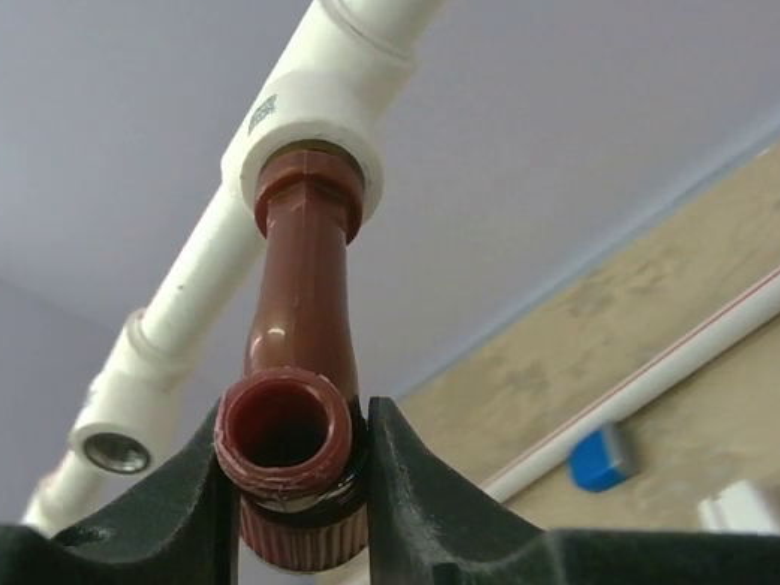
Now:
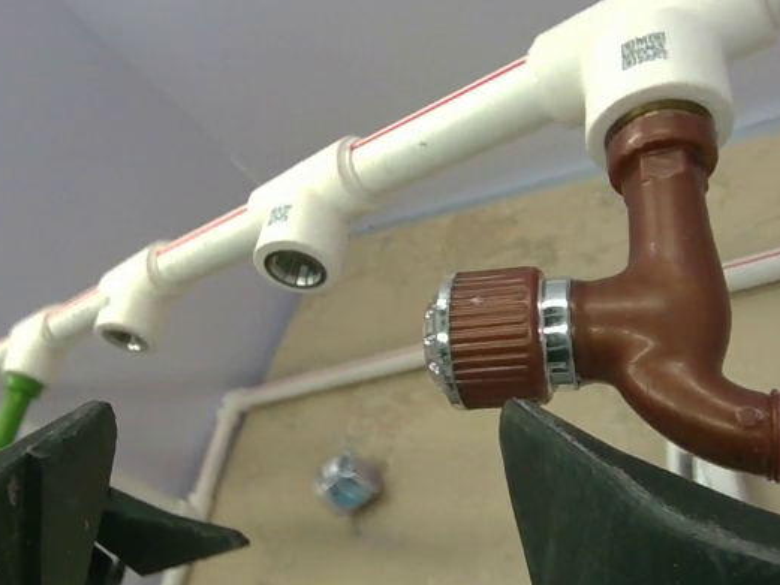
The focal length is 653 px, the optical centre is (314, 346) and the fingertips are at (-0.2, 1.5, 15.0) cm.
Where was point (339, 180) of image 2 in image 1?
[133, 351]
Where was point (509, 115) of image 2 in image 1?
[235, 231]
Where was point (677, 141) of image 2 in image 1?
[293, 177]
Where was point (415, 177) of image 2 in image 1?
[195, 326]
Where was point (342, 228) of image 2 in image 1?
[159, 398]
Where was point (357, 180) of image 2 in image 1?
[149, 346]
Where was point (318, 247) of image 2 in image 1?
[125, 424]
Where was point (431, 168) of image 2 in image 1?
[203, 311]
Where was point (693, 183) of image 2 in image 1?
[312, 211]
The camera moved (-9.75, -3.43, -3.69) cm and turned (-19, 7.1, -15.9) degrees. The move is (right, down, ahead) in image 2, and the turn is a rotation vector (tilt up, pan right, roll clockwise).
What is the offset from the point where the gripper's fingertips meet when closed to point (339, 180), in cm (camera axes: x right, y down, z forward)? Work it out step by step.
In image 1: (133, 351)
Lens distortion: small
Corrected for the turn = (133, 351) rotated by (19, -7.1, 15.9) degrees = (65, 55)
Parallax in x = 65 - 339 = -274 px
Pixels from centre = 65 - 314 = -249 px
Depth = (focal length · move right - pixels from centre · move ahead) / parallax = (653 · (-9.75) - (-249) · (-3.69)) / (-274) = (-6366.75 - 918.81) / (-274) = -7285.56 / (-274) = 26.6 cm
Right of the camera = (x - centre x) · depth / focal length = (339 - 314) · 26.6 / 653 = 1.0 cm
Down from the camera = (y - centre y) · depth / focal length = (180 - 346) · 26.6 / 653 = -6.8 cm
From the fingertips = (right, down, depth) - fingertips = (1.0, -6.8, 26.6) - (-0.2, 1.5, 15.0) = (1.2, -8.3, 11.6) cm
Would closing now pinch that exact spot? no
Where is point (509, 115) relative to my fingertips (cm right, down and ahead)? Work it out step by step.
In image 1: (235, 231)
Lens distortion: small
Corrected for the turn = (235, 231) rotated by (19, -7.1, 15.9) degrees = (209, -52)
Parallax in x = 209 - 509 = -300 px
Pixels from centre = 209 - 314 = -105 px
Depth = (focal length · move right - pixels from centre · move ahead) / parallax = (653 · (-9.75) - (-105) · (-3.69)) / (-300) = (-6366.75 - 387.45) / (-300) = -6754.2 / (-300) = 22.5 cm
Right of the camera = (x - centre x) · depth / focal length = (509 - 314) · 22.5 / 653 = 6.7 cm
Down from the camera = (y - centre y) · depth / focal length = (115 - 346) · 22.5 / 653 = -8.0 cm
From the fingertips = (right, down, depth) - fingertips = (6.7, -8.0, 22.5) - (-0.2, 1.5, 15.0) = (6.9, -9.5, 7.5) cm
Would closing now pinch that exact spot? no
